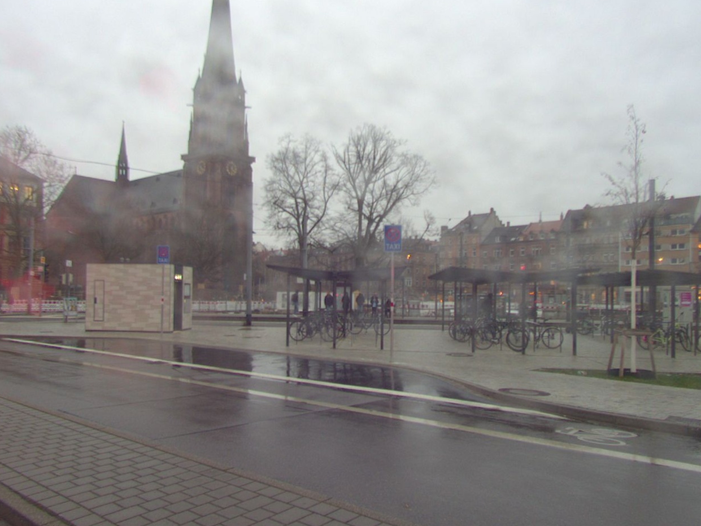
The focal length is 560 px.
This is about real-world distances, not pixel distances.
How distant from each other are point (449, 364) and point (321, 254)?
167ft

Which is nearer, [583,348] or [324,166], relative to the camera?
[583,348]

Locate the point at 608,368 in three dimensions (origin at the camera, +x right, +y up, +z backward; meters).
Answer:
(6.64, -2.64, -14.92)

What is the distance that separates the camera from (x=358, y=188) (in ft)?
205

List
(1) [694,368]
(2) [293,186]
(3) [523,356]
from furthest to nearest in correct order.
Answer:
(2) [293,186], (3) [523,356], (1) [694,368]

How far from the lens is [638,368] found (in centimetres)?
1269

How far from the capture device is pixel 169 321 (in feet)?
74.8

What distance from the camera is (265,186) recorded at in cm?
6657

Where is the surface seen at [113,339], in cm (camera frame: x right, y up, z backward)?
(-986, -311, -2283)

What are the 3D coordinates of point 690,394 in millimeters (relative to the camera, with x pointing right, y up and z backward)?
(5605, -2115, -9599)

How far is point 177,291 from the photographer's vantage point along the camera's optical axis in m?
24.2

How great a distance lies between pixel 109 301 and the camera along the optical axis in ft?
75.2

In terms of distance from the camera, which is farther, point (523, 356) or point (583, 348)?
point (583, 348)

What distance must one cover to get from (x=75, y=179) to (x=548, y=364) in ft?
214

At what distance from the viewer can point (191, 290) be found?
25.5 meters

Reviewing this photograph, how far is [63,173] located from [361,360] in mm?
64405

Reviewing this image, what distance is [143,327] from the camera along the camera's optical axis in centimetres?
2277

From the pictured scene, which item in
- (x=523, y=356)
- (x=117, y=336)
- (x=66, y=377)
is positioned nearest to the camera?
(x=66, y=377)

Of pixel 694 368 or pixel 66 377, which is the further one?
pixel 694 368

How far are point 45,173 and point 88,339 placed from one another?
54.3 m

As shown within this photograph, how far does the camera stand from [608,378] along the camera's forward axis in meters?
11.9

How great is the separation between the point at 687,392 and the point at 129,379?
19.6 metres

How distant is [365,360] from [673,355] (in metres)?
10.1
